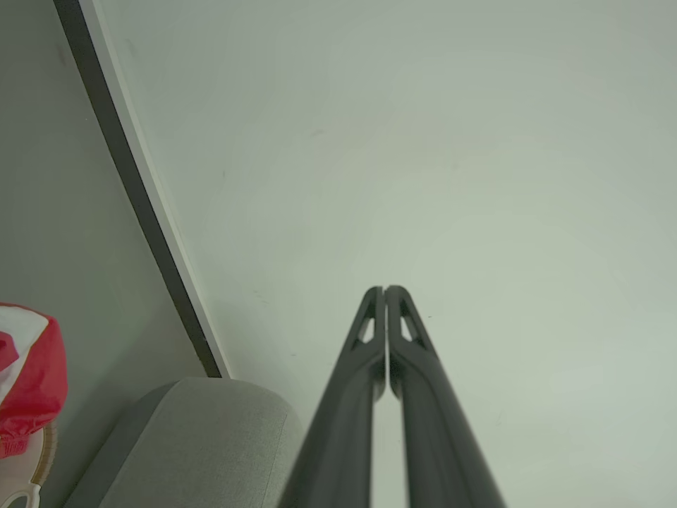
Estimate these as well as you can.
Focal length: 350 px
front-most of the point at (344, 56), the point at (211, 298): the point at (344, 56)
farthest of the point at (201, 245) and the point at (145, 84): the point at (201, 245)
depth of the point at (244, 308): 848 millimetres
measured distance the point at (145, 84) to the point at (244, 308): 484 millimetres
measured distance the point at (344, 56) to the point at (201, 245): 468 millimetres
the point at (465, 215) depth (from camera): 640 millimetres
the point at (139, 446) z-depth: 565 millimetres
